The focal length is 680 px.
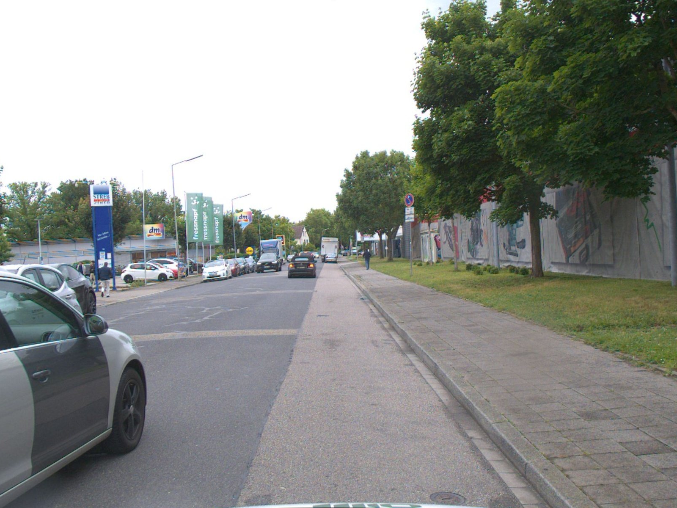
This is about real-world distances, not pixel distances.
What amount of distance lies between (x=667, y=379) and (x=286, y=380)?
13.4 ft

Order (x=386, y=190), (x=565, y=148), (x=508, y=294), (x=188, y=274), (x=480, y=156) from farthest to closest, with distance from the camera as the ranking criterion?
(x=386, y=190) > (x=188, y=274) > (x=480, y=156) > (x=508, y=294) > (x=565, y=148)

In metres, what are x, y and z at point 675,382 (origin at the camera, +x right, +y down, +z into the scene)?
(3.24, 1.17, 6.61)

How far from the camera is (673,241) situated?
1580cm

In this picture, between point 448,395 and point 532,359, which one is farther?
point 532,359

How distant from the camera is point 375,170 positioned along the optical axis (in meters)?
63.7

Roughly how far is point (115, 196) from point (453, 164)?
29701 millimetres

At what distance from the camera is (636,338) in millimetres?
8572

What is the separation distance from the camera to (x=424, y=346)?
10.2 meters

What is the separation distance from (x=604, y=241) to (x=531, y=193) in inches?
133

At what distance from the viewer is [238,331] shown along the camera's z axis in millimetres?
13407

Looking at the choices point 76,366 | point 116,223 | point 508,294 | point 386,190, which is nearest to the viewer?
point 76,366

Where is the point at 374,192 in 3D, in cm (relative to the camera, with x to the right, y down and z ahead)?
(330, -535, 6284)

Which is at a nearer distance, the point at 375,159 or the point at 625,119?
the point at 625,119

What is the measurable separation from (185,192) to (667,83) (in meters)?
48.3

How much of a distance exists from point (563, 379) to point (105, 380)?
15.4 ft

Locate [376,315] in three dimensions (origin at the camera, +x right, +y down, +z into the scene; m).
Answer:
(0.94, 1.44, 16.77)

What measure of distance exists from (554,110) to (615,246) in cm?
961

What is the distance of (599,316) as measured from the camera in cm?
1103

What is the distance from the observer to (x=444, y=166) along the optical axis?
23.8 meters

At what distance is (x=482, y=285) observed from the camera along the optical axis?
70.3ft

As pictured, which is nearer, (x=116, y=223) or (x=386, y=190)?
(x=116, y=223)

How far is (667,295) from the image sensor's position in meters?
13.0
